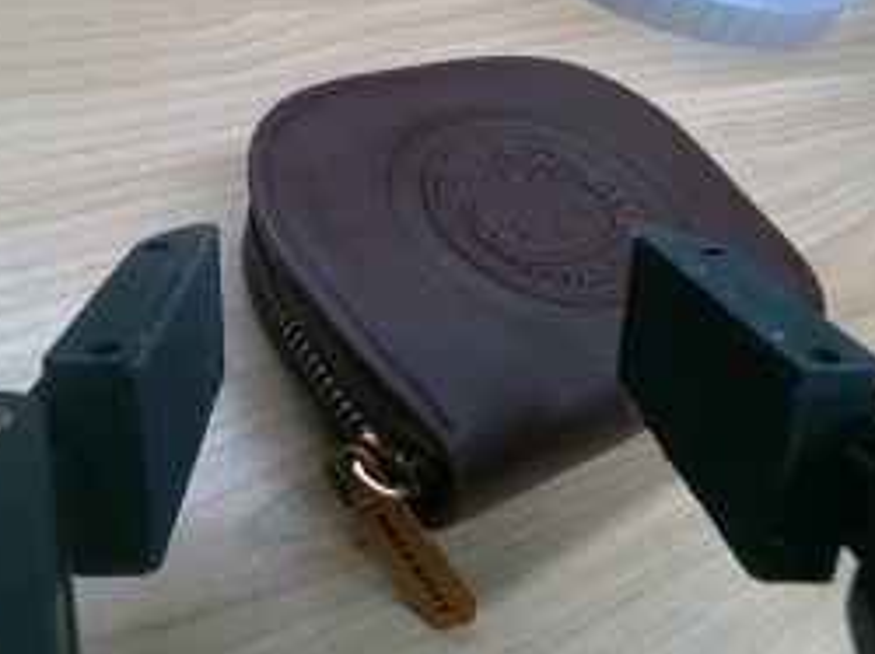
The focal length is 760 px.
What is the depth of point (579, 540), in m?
0.136
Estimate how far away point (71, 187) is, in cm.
15.9
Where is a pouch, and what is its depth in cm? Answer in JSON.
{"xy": [502, 285], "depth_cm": 13.0}
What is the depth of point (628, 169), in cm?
15.9
